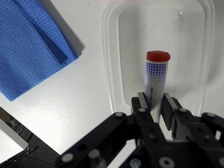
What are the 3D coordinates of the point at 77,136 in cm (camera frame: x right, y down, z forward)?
(-6.0, 9.2, 30.4)

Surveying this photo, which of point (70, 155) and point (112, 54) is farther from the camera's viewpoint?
point (112, 54)

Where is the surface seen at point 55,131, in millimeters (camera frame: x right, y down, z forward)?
(-97, 82, 303)

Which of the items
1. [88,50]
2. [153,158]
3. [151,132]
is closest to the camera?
[153,158]

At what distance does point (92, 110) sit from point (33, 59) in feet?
0.372

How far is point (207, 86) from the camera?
249 mm

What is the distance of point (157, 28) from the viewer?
0.723ft

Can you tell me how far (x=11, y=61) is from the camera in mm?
246

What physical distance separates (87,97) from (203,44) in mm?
185

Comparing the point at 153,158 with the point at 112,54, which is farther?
the point at 112,54

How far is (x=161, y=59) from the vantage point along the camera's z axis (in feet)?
0.456

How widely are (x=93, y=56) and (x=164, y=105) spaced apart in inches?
4.95

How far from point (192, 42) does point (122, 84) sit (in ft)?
0.373

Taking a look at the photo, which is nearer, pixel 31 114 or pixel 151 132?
pixel 151 132

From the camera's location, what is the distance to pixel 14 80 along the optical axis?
25.4 centimetres

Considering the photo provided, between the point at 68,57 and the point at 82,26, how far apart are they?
0.046 m

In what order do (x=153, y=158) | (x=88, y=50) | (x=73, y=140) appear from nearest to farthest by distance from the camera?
1. (x=153, y=158)
2. (x=88, y=50)
3. (x=73, y=140)

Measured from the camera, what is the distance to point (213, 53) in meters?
0.228

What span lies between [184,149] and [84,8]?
196mm

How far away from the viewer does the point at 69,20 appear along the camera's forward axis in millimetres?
224

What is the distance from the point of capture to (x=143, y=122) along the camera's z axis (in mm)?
111

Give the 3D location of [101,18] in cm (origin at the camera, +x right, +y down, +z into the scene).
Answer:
(-1.3, -8.3, 22.0)

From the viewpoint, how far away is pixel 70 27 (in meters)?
0.228
